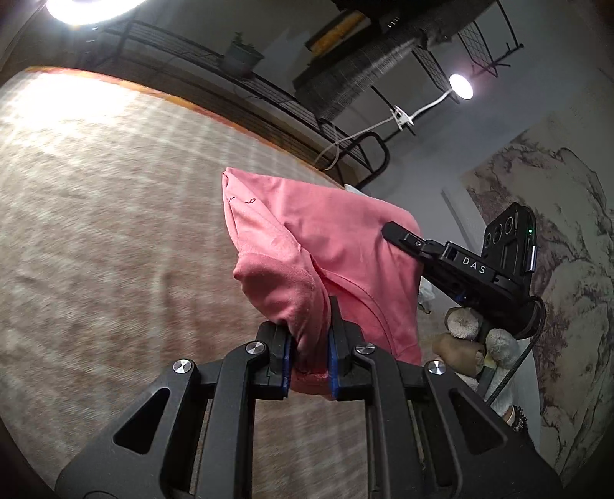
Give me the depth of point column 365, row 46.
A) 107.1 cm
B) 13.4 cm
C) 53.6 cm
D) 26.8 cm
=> C)
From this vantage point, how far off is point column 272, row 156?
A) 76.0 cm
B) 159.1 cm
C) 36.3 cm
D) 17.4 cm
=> C)
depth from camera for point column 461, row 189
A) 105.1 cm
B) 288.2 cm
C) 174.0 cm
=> A)
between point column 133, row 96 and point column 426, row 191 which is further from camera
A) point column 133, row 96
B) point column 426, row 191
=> B)
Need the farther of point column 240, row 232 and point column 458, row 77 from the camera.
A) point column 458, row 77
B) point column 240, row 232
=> A)
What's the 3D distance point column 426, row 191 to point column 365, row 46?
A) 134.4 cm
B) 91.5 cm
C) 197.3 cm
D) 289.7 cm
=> B)
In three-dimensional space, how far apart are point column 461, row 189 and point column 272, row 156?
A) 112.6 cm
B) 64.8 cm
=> A)
